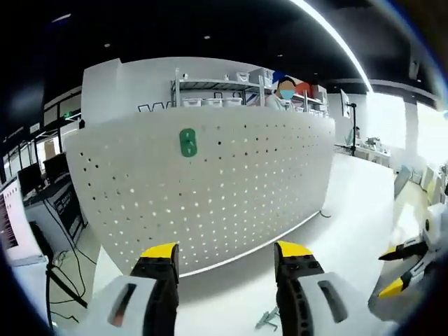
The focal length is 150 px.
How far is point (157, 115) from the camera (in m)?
0.19
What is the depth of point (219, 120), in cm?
22.9
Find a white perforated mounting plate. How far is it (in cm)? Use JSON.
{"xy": [232, 189], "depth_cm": 28.0}
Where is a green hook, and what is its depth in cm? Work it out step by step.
Pixel: (187, 142)
Edges: (186, 128), (190, 157)
Apparent span = sqrt((190 - 186)**2 + (157 - 128)**2) = 29 px
Physical span ~ 4.5 cm
Depth = focal length * physical span / apparent span = 150 * 4.5 / 29 = 23.3 cm
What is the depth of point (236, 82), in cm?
217.6
